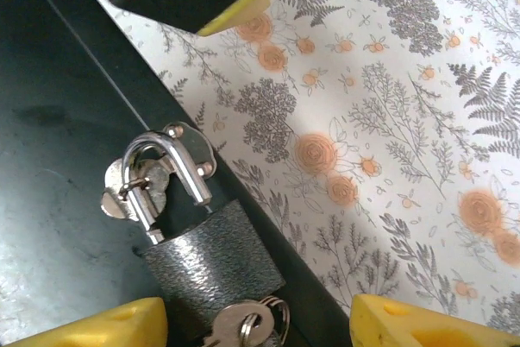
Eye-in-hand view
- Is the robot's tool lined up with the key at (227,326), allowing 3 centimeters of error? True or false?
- true
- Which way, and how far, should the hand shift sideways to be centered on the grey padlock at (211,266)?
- left 1.4 centimeters
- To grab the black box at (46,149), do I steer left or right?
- left
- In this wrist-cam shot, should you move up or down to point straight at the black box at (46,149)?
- up
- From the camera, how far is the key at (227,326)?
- 10.2 centimeters
